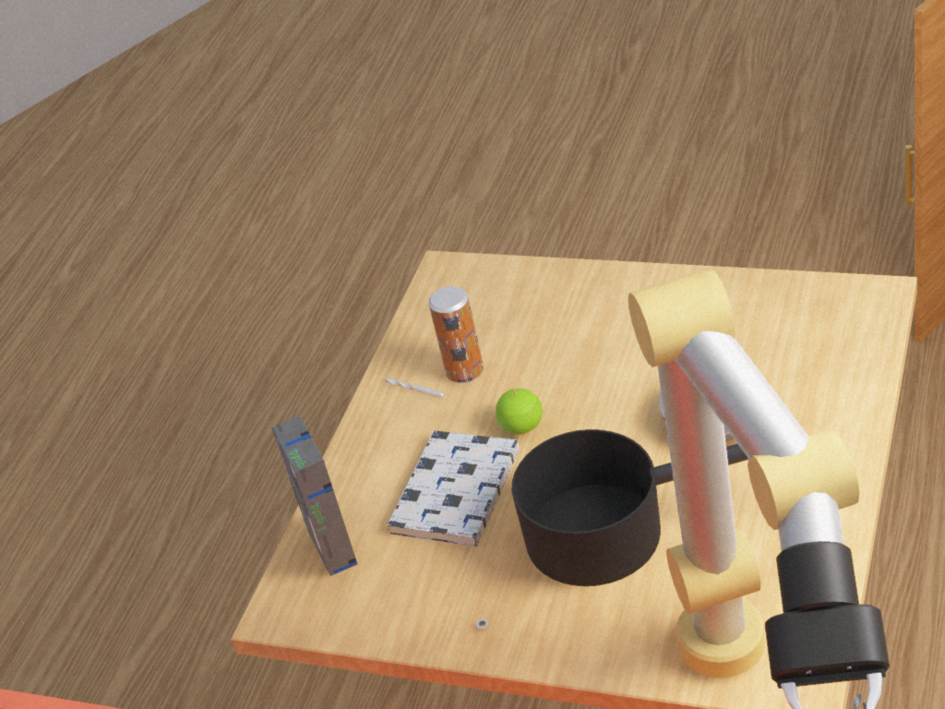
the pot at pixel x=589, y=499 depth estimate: 7 feet
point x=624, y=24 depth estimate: 14 feet
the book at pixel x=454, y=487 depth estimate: 7 feet
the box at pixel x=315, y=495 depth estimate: 6 feet
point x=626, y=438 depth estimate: 7 feet
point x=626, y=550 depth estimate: 6 feet
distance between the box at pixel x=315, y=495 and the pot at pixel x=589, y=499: 1 foot
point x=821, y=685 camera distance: 6 feet
